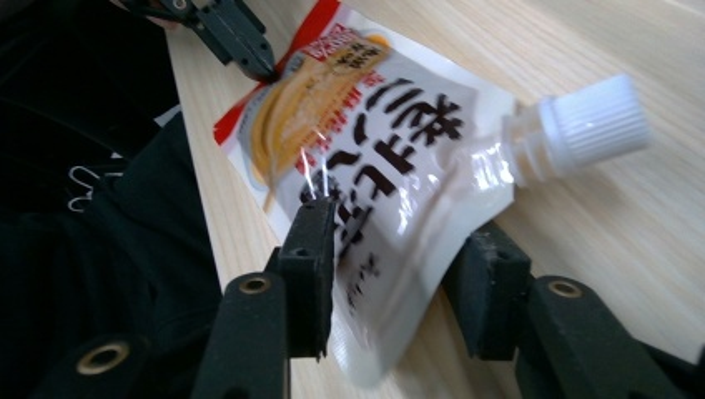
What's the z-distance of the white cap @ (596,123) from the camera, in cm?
8.7
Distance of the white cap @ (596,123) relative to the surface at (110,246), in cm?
32.4
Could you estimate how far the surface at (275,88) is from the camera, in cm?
15.6
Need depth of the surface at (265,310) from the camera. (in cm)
6.2
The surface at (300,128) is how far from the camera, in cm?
13.6
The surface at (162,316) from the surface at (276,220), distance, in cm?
14.6
